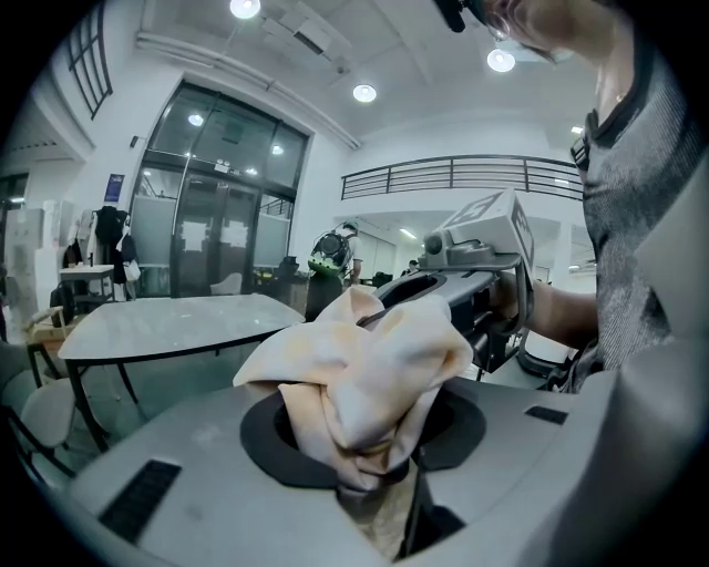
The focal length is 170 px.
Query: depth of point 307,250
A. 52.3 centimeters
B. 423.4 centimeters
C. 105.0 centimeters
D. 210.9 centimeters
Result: B
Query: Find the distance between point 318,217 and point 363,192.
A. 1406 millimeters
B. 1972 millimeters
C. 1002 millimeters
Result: A
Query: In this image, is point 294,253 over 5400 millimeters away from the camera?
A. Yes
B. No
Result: B
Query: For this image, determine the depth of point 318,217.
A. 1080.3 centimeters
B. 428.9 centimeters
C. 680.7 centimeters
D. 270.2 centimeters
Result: B
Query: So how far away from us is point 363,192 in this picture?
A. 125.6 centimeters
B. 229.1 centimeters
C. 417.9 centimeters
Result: C
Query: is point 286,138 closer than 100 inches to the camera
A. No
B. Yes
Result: A
